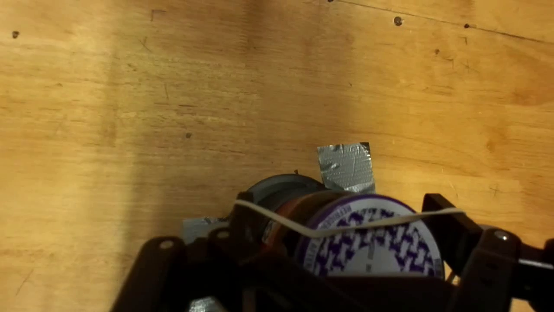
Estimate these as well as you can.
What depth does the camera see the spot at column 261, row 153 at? roughly 26.0 cm
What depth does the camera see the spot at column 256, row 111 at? roughly 26.2 cm
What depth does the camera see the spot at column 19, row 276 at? roughly 21.6 cm
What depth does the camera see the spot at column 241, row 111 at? roughly 26.0 cm
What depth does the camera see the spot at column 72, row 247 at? roughly 22.5 cm
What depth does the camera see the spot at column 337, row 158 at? roughly 27.3 cm
